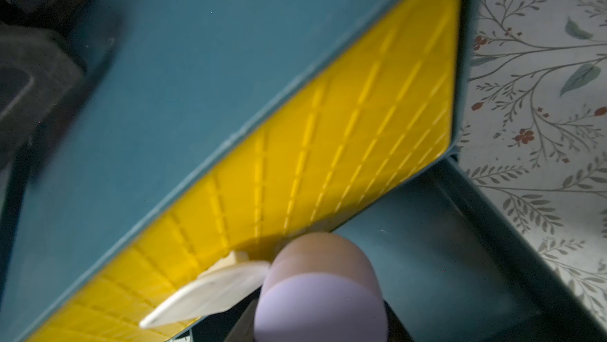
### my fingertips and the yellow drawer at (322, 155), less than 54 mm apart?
no

